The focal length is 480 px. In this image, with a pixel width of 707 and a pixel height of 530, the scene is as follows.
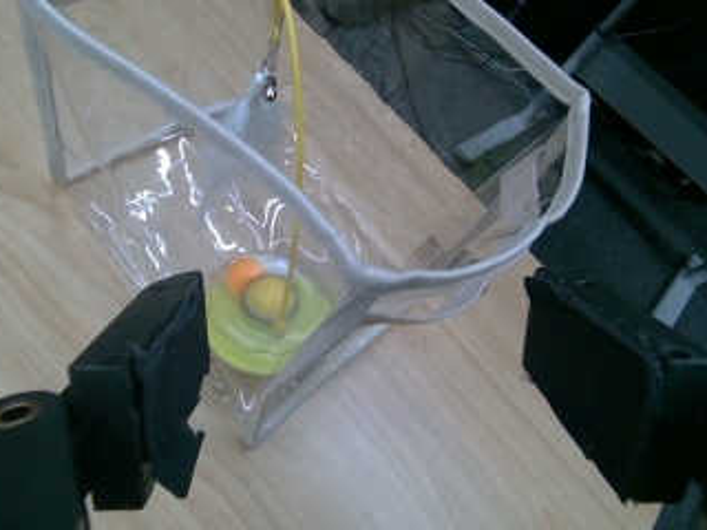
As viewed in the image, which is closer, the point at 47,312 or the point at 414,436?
the point at 47,312

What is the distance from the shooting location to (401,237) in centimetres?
44.2

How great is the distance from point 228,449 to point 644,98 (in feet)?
5.417

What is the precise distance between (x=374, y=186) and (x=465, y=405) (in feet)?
0.694

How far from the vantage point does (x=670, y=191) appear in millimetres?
1867

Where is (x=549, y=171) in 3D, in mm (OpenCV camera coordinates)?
(104, -50, 262)

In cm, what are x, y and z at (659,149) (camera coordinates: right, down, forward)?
(94.6, -36.0, 153.0)

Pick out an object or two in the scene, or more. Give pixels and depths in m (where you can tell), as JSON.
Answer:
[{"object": "yellow toy", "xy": [264, 321], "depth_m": 0.352}, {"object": "thin yellow cord", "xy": [299, 131]}, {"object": "bag", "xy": [138, 166], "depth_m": 0.376}]

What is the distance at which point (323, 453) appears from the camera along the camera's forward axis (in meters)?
0.331

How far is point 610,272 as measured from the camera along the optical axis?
5.059ft

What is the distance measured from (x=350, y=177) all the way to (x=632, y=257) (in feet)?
4.853

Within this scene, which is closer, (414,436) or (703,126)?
(414,436)

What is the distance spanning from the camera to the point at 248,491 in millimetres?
302

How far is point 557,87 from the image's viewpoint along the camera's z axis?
250mm

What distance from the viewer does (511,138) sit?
163.2cm

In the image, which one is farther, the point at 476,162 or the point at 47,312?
the point at 476,162

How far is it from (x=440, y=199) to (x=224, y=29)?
28.1cm

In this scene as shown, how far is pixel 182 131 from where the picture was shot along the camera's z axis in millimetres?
406
